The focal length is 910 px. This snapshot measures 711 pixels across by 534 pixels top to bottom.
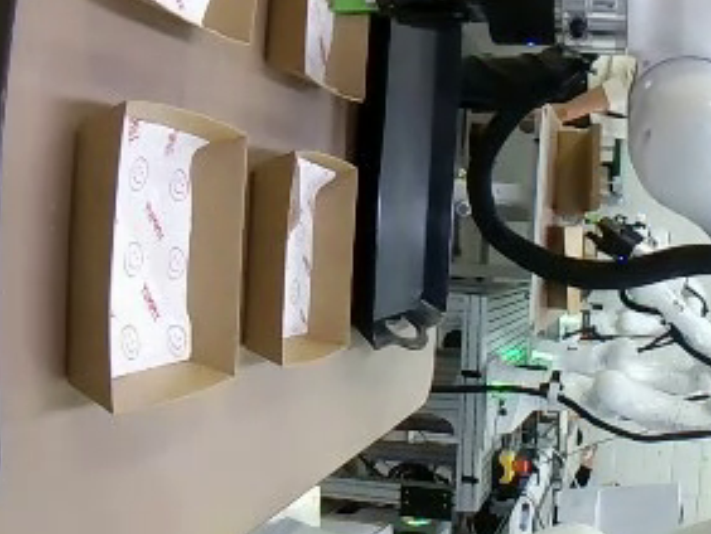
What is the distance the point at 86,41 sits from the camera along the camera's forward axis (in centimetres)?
44.2

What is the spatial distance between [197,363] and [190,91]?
0.541 feet

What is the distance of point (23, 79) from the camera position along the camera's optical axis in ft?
1.291

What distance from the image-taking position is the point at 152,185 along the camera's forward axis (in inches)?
19.23

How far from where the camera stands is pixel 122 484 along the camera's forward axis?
482 mm

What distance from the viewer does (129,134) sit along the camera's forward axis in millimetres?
455

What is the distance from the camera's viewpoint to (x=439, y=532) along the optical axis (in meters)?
2.629

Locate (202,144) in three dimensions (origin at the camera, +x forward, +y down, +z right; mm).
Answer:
(530, -71, -90)

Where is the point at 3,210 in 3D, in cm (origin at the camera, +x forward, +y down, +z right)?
(38.4, -2.6, -15.6)

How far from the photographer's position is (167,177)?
501 mm

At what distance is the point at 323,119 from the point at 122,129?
1.127 ft

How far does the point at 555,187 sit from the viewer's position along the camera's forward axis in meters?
2.383

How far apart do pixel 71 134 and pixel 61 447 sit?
0.491 ft

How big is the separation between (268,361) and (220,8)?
27.1 cm

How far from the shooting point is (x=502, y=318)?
8.805 feet

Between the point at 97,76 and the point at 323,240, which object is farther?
the point at 323,240

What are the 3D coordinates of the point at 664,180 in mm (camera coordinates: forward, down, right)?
(592, -61, 207)

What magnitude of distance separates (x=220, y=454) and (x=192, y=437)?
0.045 metres

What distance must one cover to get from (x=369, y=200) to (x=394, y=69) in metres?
0.143
